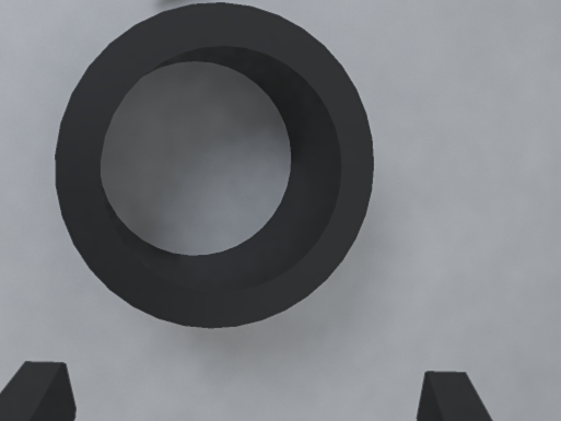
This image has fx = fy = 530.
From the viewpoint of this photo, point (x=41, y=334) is 19.8 centimeters away.
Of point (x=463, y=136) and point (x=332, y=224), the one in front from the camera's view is point (x=332, y=224).
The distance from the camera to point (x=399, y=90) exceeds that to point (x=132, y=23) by 4.0 centimeters.
